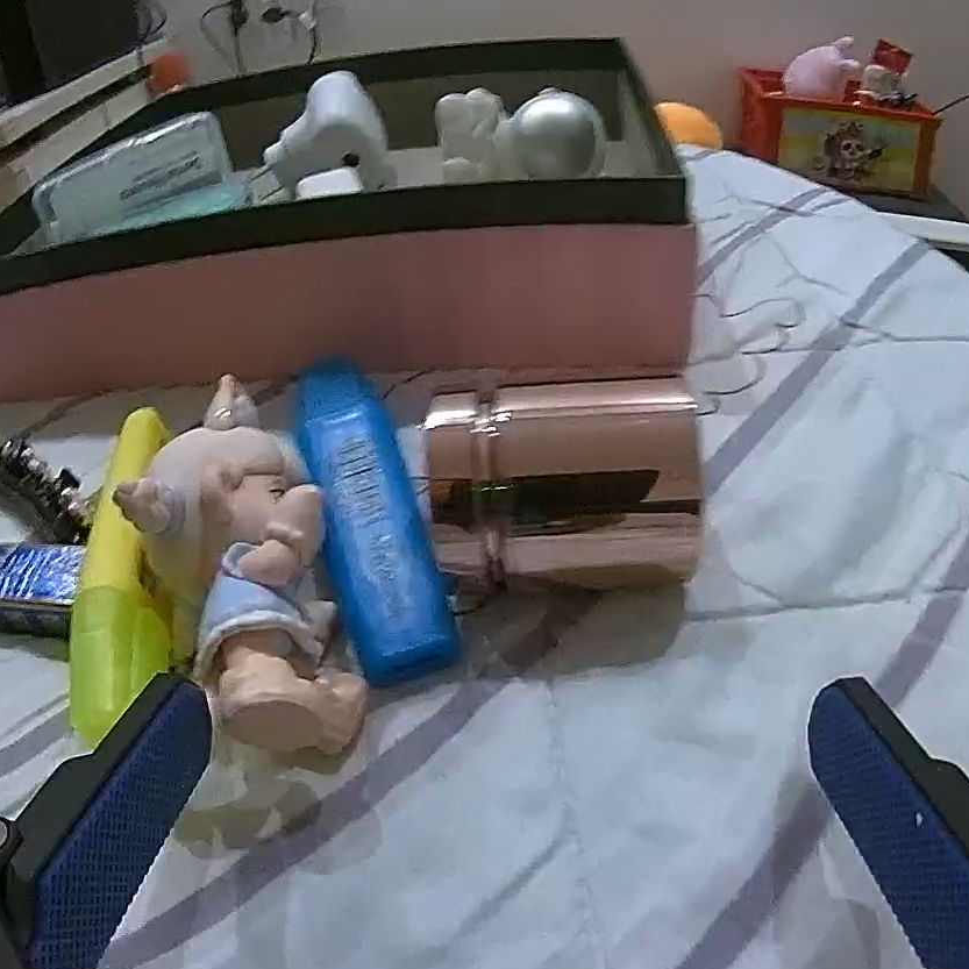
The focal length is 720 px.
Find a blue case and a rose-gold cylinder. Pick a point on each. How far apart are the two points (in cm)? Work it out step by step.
Blue case: at (386, 578), depth ≈ 14.8 cm
Rose-gold cylinder: at (574, 484), depth ≈ 13.0 cm
Difference across the image ≈ 4.2 cm
Depth difference = 14.8 − 13.0 = 1.8 cm
Total distance = √(difference across the image² + depth difference²) = √(4.2² + 1.8²) = 4.6 cm
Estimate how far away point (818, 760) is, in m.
0.105
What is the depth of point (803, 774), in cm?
11.6
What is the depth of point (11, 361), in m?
0.222
